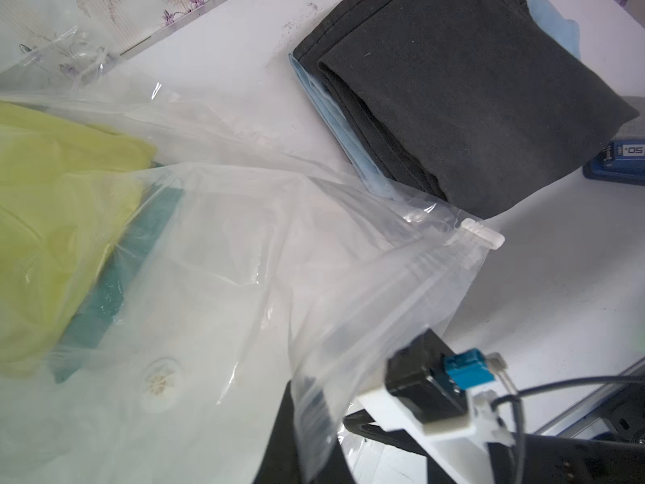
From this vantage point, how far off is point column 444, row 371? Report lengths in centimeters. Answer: 14.5
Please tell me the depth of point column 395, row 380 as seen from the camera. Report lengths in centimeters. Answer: 14.6
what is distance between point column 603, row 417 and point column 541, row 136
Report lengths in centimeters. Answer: 29.2
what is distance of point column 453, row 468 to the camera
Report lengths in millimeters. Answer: 134
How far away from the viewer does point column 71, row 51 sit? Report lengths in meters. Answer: 0.378
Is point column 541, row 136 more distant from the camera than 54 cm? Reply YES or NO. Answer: NO
